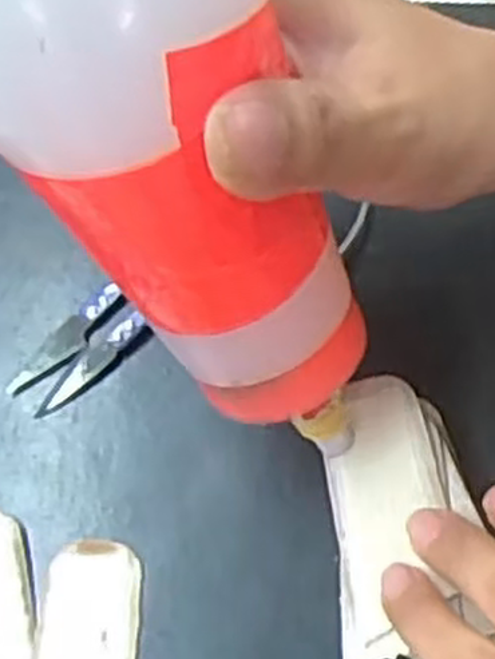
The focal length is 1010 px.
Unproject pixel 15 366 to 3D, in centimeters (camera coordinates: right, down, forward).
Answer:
(-7.6, 1.3, 34.0)

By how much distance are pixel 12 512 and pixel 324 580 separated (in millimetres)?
102

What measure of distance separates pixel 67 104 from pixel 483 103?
10.3 cm

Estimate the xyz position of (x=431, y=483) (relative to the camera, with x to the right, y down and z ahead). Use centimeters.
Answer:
(5.2, 4.3, 27.9)

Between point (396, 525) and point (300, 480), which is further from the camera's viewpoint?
point (300, 480)

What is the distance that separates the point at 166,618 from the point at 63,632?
3.1 cm

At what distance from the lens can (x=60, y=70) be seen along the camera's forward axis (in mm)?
194

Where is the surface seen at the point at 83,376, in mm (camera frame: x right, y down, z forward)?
(-53, 16, 333)

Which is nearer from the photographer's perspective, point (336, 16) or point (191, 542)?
point (336, 16)

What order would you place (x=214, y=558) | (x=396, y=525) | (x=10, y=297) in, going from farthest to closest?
(x=10, y=297) > (x=214, y=558) > (x=396, y=525)

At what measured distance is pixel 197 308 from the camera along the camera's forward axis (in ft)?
0.740

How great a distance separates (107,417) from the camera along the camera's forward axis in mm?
329

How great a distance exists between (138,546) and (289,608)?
0.051 metres

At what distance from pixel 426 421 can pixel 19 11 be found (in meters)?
0.156

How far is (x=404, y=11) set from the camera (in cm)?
25.0

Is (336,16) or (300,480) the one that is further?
(300,480)

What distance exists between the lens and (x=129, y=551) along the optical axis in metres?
0.311

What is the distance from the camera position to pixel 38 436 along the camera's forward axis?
330 millimetres

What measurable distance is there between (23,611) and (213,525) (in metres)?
0.064

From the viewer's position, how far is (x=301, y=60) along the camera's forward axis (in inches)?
9.29

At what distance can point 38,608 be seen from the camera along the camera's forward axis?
307 millimetres

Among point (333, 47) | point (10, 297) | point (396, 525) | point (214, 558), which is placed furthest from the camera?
point (10, 297)

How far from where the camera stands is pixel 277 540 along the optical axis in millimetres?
311
